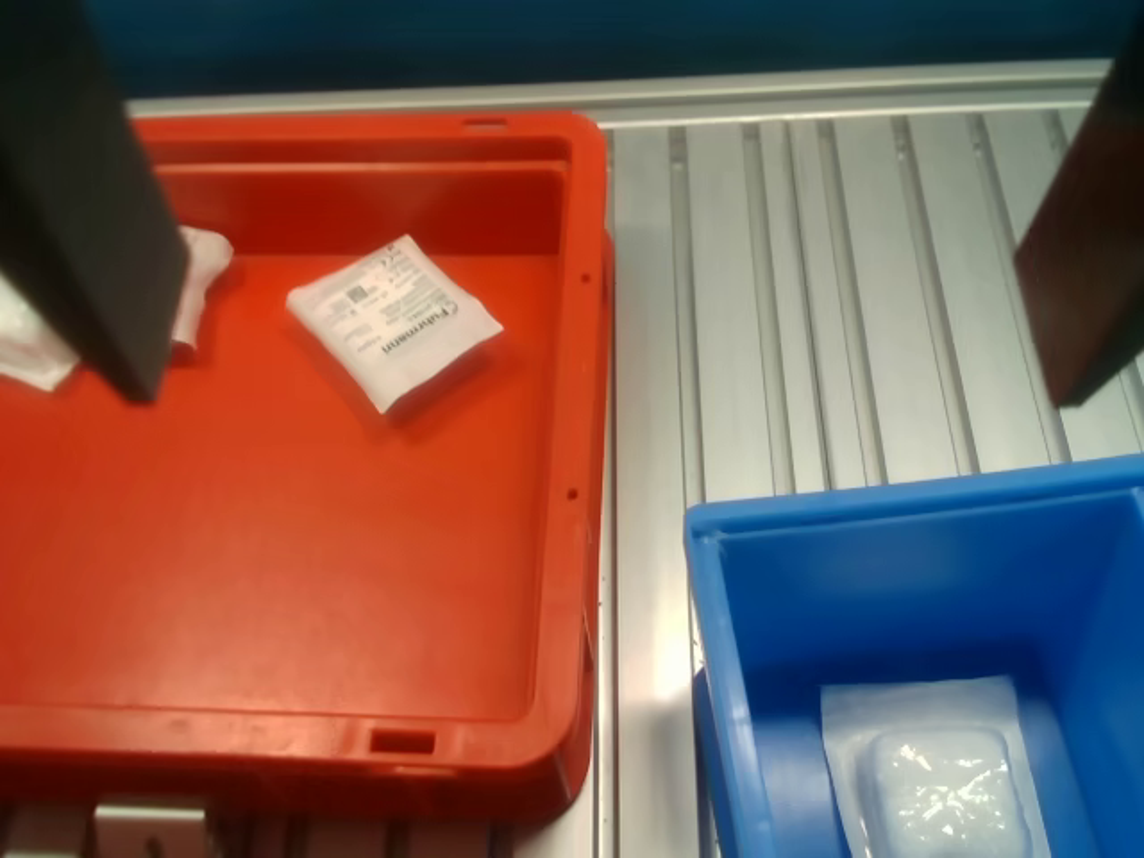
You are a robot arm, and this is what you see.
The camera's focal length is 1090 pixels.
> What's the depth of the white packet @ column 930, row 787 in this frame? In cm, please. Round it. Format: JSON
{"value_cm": 38}
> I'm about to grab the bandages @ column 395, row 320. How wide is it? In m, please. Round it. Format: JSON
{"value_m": 0.07}
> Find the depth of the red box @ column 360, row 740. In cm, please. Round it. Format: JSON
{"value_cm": 36}
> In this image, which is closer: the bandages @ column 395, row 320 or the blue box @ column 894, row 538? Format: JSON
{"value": "blue box"}
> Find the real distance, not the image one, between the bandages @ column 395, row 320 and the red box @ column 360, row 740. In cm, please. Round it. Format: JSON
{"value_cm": 22}
